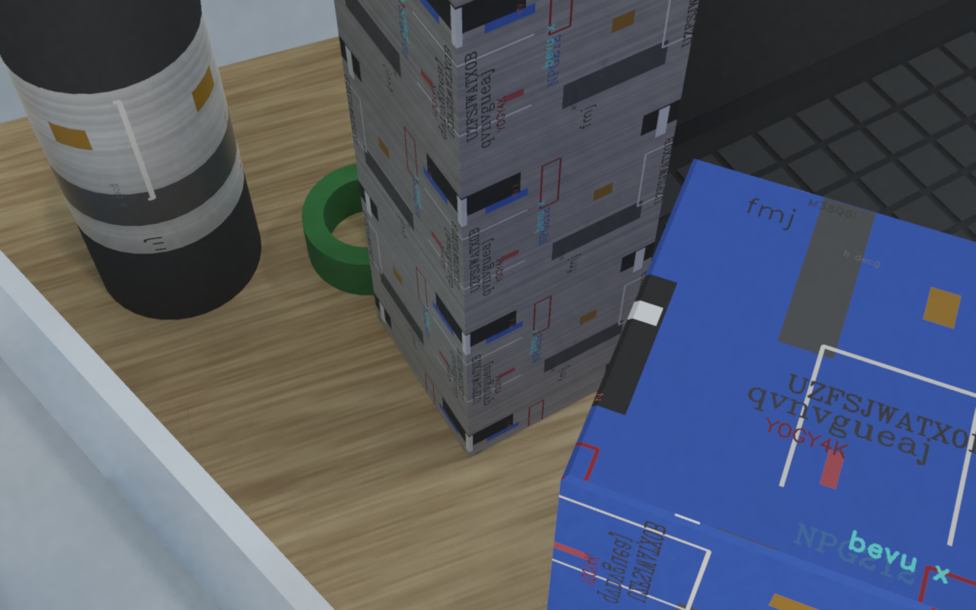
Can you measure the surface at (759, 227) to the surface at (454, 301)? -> 16.4 centimetres.
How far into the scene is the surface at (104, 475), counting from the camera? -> 39.9 centimetres.
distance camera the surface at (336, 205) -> 45.5 centimetres.
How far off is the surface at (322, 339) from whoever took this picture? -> 43.4 centimetres.
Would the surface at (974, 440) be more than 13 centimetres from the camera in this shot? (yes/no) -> Yes.
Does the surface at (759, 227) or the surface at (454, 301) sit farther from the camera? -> The surface at (454, 301).
